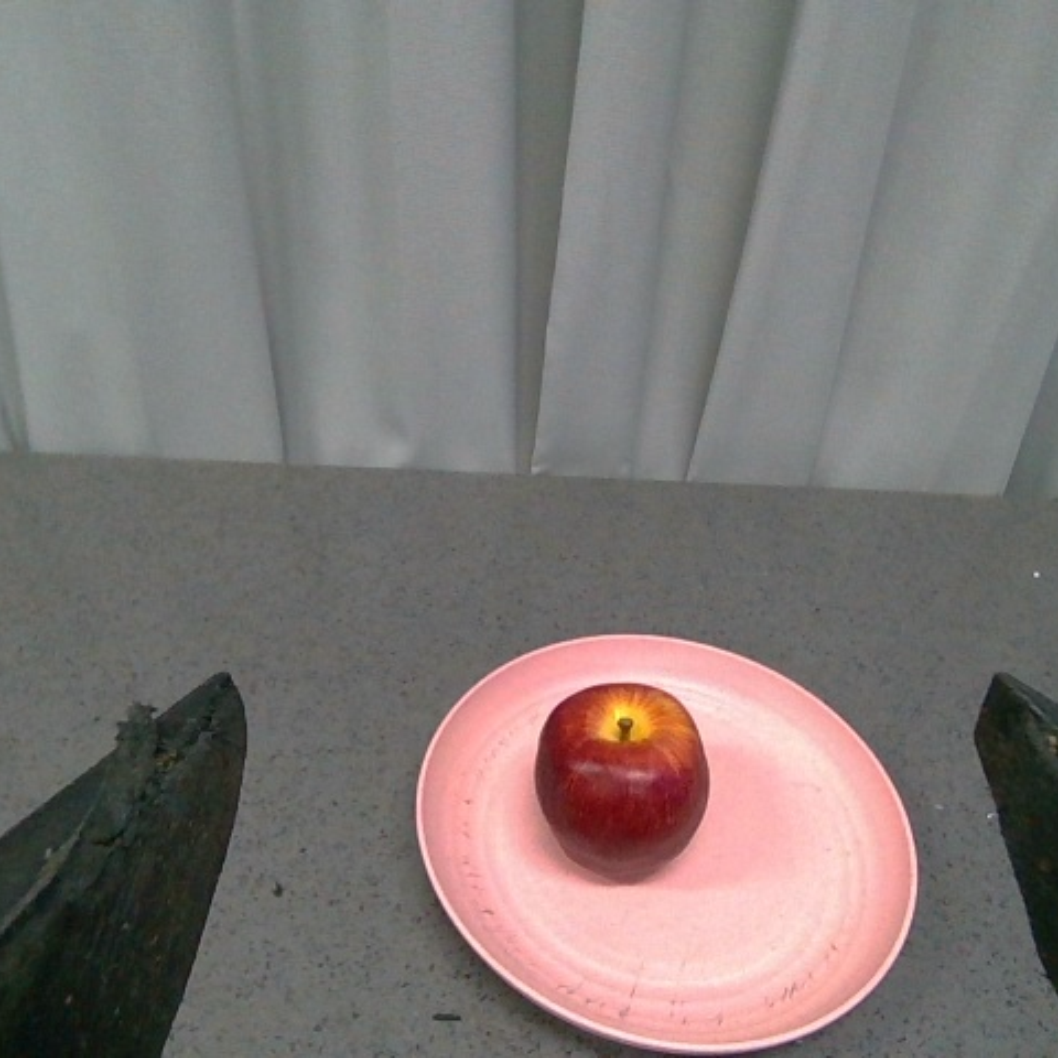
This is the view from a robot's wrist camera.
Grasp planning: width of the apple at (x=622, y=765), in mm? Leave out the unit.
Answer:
74
